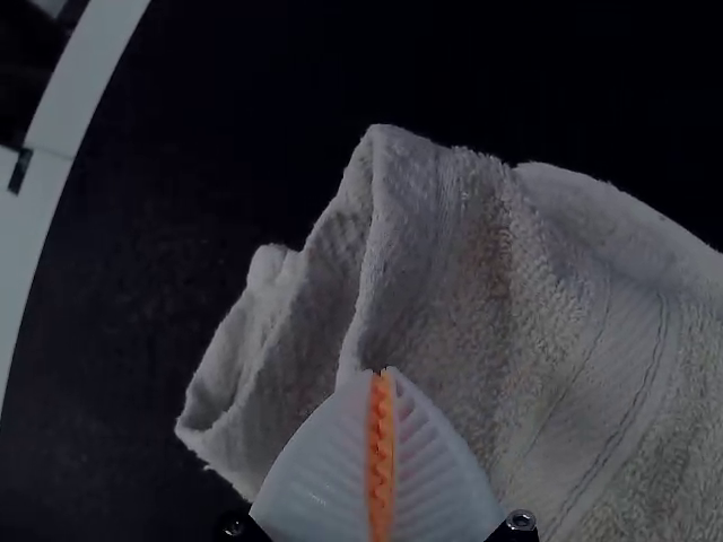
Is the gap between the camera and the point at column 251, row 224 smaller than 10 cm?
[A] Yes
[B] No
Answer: B
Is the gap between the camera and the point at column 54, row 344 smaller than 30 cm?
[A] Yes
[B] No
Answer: B
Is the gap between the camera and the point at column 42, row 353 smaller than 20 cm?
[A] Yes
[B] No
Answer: B
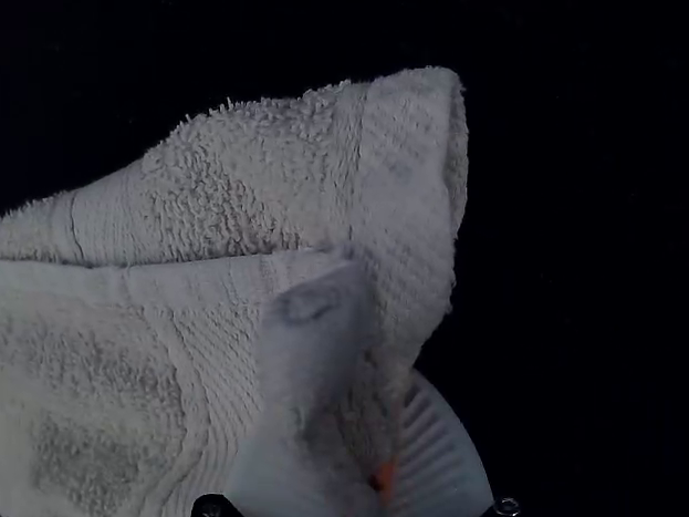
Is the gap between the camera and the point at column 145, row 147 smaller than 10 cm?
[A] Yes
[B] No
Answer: B
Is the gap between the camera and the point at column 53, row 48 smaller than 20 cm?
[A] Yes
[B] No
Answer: A
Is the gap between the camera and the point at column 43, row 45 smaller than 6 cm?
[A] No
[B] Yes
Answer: A
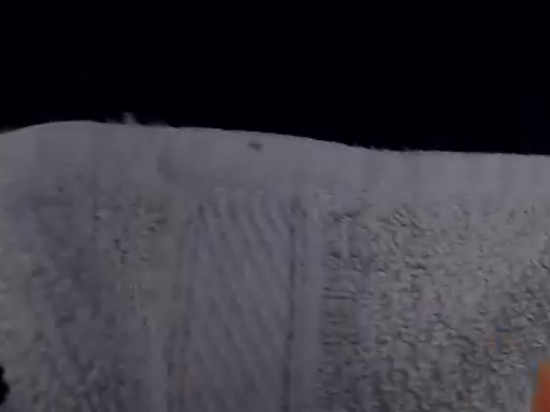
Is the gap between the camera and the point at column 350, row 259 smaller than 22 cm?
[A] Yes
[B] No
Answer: A
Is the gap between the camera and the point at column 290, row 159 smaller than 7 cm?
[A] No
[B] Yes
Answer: A
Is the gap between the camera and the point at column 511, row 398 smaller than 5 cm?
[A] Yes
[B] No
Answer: B
